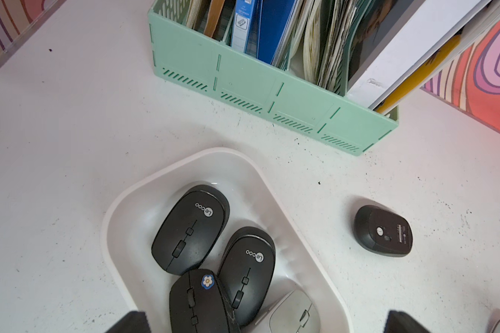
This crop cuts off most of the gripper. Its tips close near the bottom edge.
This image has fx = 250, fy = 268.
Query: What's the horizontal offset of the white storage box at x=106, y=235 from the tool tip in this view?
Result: 13.2 cm to the left
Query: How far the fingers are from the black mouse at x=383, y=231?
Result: 29.2 cm
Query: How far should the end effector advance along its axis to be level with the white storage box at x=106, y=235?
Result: 10.7 cm
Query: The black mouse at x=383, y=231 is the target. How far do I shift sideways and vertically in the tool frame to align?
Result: 16.0 cm to the right, 11.9 cm down
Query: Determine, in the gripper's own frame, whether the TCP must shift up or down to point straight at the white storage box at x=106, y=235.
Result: down
